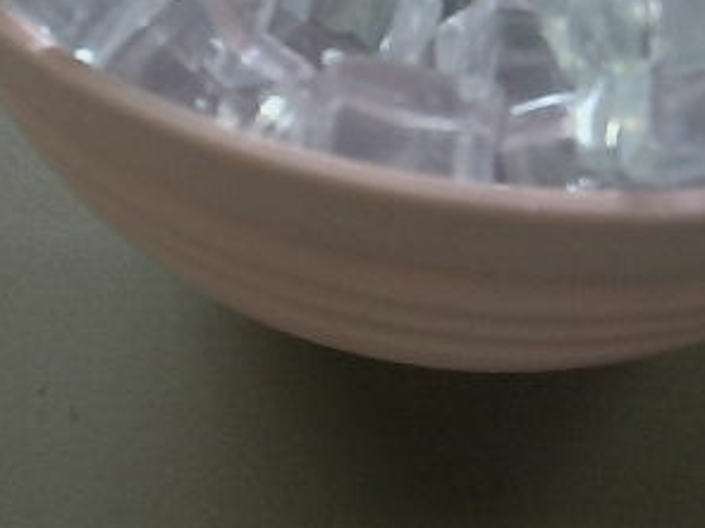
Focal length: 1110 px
I'm trying to tell which is farther from the camera, the spot at x=345, y=326 or the spot at x=445, y=287. -> the spot at x=345, y=326
Check whether the distance from the camera to the spot at x=223, y=163 exceeds 30 cm. -> no
What's the z-distance of the spot at x=634, y=273 from the camera? Give it in centimeters. A rough figure will do. -> around 13 cm
Tell me the distance between the camera and the spot at x=629, y=385. Give it in centimeters. A rough figure will do. -> around 23 cm
Under 51 cm from the camera, the spot at x=29, y=495? -> yes
